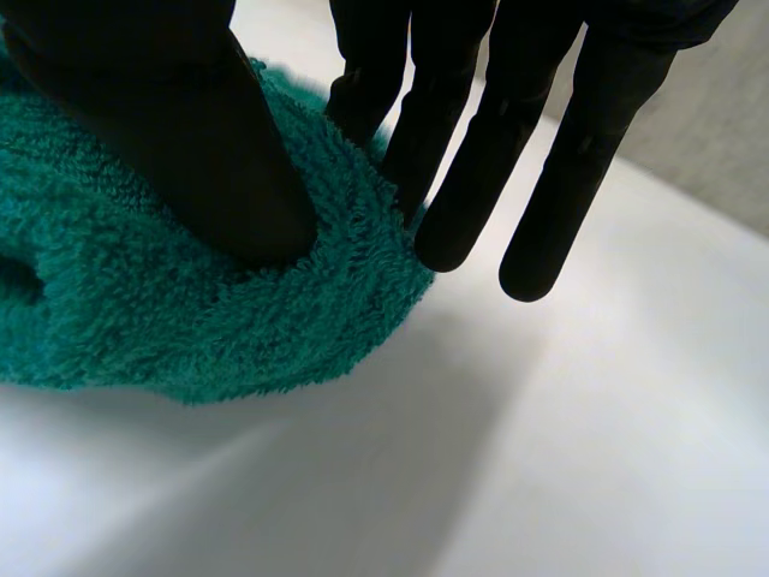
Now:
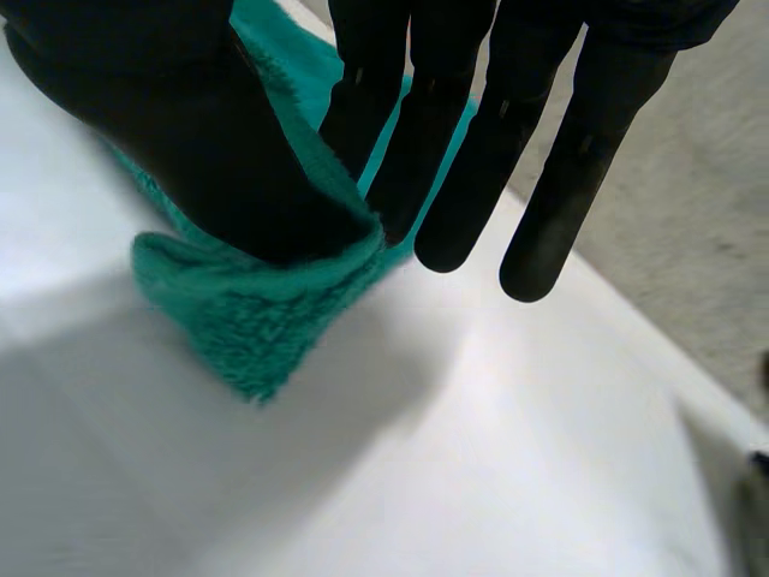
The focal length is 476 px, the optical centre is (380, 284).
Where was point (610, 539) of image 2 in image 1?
[735, 423]
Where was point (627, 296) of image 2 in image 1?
[752, 232]
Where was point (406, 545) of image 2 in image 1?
[566, 421]
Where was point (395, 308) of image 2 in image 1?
hidden
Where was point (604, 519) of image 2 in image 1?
[728, 410]
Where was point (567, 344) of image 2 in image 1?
[682, 282]
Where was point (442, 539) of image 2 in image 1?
[591, 419]
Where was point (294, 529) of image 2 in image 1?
[491, 412]
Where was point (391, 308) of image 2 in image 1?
hidden
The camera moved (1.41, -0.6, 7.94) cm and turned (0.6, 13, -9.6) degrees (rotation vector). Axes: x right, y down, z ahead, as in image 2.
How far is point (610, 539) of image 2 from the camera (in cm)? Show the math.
Match in image 1: (735, 423)
Lens distortion: small
Without the rotation = (735, 423) rotated by (-0.6, -13, 9.6) degrees = (567, 454)
Parallax in y = 454 - 539 = -85 px
Pixels from centre = 454 - 284 = 170 px
Depth = (focal length * move down - pixels from centre * move ahead) / parallax = (476 * (-0.6) - 170 * 7.94) / (-85) = (-285.6 - 1349.8) / (-85) = -1635.4 / (-85) = 19.2 cm
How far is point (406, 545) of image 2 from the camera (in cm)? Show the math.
Match in image 1: (566, 421)
Lens distortion: small
Without the rotation = (566, 421) rotated by (-0.6, -13, 9.6) degrees = (427, 438)
Parallax in y = 438 - 545 = -107 px
Pixels from centre = 438 - 284 = 154 px
Depth = (focal length * move down - pixels from centre * move ahead) / parallax = (476 * (-0.6) - 154 * 7.94) / (-107) = (-285.6 - 1222.76) / (-107) = -1508.36 / (-107) = 14.1 cm
